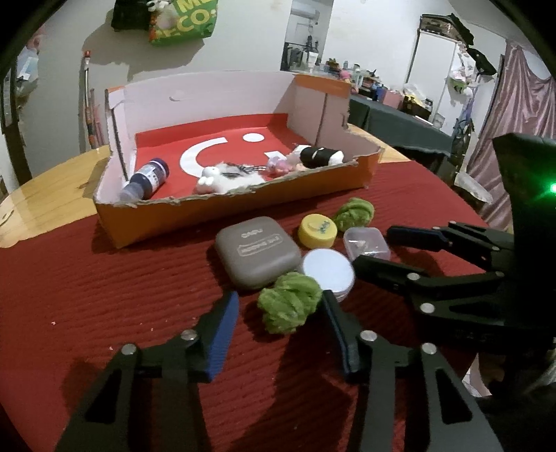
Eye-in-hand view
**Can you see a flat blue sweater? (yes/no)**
No.

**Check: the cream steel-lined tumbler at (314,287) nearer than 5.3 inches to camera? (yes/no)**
Cream steel-lined tumbler not found.

